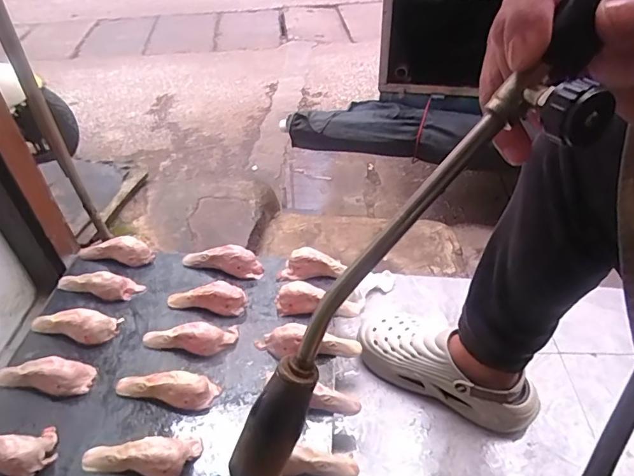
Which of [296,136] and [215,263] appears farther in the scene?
[296,136]

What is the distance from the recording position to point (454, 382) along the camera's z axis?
65.3 centimetres

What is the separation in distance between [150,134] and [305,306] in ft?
6.174

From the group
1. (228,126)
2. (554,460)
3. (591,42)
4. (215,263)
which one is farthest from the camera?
(228,126)

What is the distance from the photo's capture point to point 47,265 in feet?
2.762

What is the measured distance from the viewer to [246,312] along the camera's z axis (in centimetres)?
75.7

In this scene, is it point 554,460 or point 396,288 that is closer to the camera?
point 554,460

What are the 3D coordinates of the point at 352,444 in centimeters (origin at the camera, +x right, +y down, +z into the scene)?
(5.2, 30.0, 66.8)

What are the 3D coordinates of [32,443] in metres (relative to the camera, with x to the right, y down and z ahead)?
(-0.356, 0.258, 0.576)

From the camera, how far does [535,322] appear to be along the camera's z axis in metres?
0.537

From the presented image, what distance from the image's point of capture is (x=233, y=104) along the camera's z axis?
2.500 metres

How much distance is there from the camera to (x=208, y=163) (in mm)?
2049

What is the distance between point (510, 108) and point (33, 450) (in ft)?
2.149

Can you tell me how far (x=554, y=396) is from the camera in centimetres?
70.7

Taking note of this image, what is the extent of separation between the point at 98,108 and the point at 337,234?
183.9 centimetres

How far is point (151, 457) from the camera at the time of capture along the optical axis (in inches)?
21.77

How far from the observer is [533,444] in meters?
0.653

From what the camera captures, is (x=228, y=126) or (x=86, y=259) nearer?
(x=86, y=259)

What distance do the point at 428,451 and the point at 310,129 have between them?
986 mm

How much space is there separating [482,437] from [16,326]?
0.792m

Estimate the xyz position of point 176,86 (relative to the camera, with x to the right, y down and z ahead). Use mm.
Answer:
(-828, -887, 2696)

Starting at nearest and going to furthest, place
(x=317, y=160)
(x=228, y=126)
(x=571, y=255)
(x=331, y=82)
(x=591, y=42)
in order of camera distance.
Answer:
(x=591, y=42)
(x=571, y=255)
(x=317, y=160)
(x=228, y=126)
(x=331, y=82)

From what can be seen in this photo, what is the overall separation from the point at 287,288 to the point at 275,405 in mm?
501
